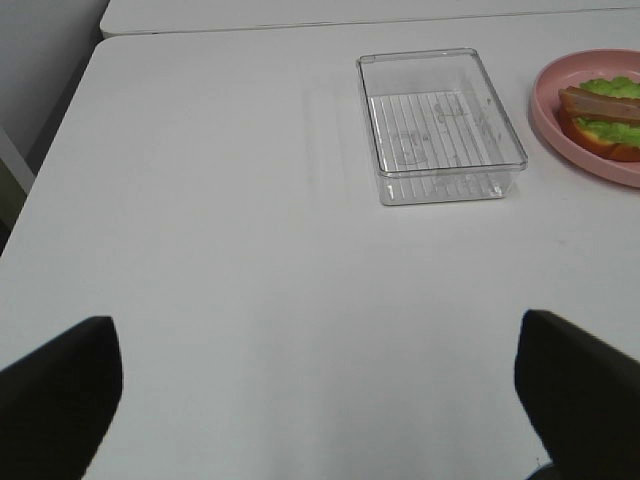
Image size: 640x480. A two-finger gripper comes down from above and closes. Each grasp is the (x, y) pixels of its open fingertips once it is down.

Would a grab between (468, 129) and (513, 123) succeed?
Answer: Yes

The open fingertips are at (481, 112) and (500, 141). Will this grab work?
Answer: No

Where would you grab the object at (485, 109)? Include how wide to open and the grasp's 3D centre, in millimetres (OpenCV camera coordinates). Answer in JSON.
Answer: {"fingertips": [[459, 113], [508, 107]], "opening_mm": 53, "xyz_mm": [177, -115, 529]}

